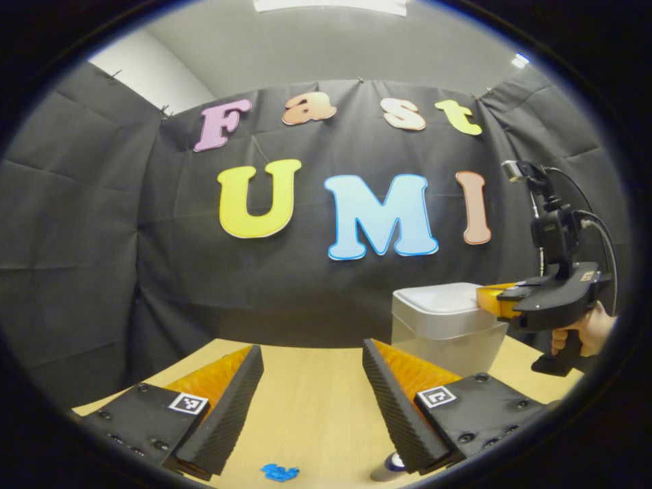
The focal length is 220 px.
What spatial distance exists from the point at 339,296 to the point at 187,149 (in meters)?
1.067

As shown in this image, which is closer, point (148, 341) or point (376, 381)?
point (376, 381)

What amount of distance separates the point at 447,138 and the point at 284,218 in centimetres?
88.1

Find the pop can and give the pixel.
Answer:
[392, 465]

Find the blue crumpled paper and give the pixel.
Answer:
(280, 472)

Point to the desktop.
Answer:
[308, 407]

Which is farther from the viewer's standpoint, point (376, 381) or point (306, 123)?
point (306, 123)

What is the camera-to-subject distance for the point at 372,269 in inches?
30.21

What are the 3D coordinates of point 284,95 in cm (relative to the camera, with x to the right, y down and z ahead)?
(-18.5, -85.7, 83.4)

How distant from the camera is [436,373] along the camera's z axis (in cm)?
8.7

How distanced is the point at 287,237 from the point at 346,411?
660 millimetres

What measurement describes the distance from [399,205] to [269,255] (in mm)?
525

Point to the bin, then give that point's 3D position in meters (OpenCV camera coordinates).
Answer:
[449,327], at (0.201, 0.145, 0.282)

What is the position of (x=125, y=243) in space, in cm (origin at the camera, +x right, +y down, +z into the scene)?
(-98.7, -1.6, 73.7)

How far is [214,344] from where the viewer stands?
72.3cm

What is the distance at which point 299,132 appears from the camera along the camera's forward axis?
0.816 metres

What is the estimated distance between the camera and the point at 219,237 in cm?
78.3

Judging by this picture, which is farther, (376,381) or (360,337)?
(360,337)

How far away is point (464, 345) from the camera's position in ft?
0.930

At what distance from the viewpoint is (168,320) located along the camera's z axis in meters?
0.768

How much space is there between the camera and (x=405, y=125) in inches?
31.91
